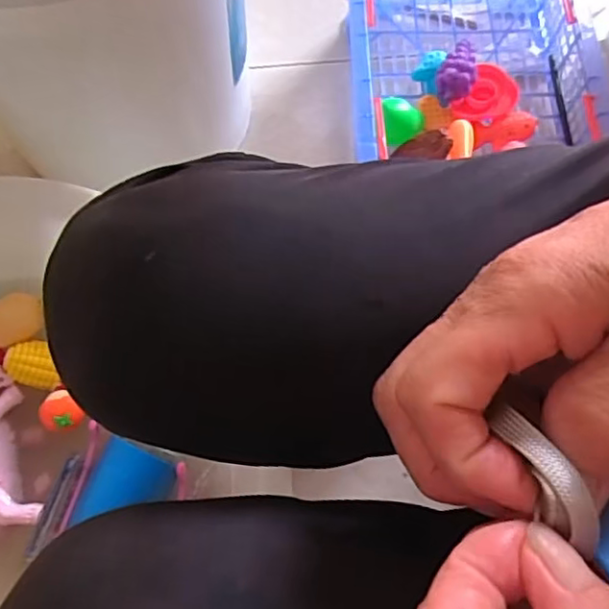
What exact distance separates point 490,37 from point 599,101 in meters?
0.163

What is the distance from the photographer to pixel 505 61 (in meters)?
0.704

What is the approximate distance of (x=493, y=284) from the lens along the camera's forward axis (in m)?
0.171

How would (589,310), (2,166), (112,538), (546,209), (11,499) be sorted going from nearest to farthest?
1. (589,310)
2. (112,538)
3. (546,209)
4. (11,499)
5. (2,166)

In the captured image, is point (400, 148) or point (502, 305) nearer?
point (502, 305)

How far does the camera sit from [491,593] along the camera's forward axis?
0.487 feet

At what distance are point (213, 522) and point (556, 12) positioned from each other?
0.694 metres

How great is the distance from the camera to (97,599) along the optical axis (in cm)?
17.5

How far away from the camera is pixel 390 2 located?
729mm

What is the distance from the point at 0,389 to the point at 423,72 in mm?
514

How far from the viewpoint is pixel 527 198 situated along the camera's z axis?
0.234 meters

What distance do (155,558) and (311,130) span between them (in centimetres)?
57.7

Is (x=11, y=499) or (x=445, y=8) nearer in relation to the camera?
(x=11, y=499)

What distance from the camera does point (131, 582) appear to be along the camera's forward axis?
0.587 feet

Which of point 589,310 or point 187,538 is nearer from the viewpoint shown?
point 589,310

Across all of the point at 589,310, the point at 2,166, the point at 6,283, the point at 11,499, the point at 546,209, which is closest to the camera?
the point at 589,310

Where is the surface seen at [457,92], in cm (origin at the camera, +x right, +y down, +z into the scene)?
(15.4, -21.3, 62.4)

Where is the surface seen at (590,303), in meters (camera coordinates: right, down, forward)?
(0.073, 0.000, 0.160)

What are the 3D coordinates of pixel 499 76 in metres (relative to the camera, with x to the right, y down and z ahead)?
(0.204, -0.238, 0.648)

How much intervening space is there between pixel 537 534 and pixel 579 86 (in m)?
0.586

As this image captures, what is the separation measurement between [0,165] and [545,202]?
2.055 ft

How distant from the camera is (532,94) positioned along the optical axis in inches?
26.55

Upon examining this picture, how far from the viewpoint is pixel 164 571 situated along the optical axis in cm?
18.3
